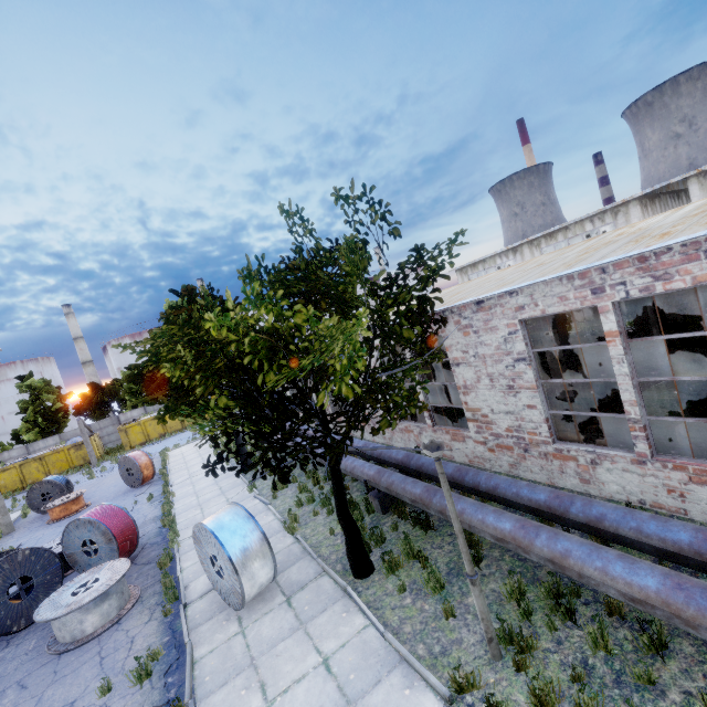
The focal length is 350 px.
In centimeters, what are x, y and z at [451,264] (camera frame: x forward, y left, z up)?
(450, -124, 113)

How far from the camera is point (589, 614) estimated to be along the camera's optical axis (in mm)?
5402

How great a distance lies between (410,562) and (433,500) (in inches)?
58.1

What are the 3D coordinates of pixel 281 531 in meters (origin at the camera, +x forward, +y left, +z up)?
(10.74, 2.20, -5.42)

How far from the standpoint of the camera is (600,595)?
5641 mm

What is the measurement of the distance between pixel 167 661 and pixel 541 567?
7.51 meters

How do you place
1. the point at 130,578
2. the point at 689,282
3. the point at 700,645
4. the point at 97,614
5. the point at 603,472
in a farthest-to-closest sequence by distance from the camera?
1. the point at 130,578
2. the point at 97,614
3. the point at 603,472
4. the point at 689,282
5. the point at 700,645

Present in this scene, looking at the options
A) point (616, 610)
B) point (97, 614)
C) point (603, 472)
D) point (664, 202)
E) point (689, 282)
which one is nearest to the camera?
point (616, 610)

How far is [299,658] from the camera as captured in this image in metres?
6.18

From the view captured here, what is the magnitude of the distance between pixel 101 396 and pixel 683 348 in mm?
55265

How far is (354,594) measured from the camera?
7.09m

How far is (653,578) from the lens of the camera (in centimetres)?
429

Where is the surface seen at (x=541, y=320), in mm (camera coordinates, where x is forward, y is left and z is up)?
(10914, -5815, 1006)

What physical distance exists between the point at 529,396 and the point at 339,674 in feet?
22.4

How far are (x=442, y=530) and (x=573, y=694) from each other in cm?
403

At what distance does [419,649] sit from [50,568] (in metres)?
11.3

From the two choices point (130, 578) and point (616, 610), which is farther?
point (130, 578)

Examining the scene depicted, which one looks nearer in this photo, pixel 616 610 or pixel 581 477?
pixel 616 610

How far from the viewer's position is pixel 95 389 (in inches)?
1793

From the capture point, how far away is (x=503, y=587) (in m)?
6.37

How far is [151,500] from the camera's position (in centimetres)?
1752

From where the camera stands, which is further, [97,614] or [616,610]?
[97,614]

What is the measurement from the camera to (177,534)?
40.6ft
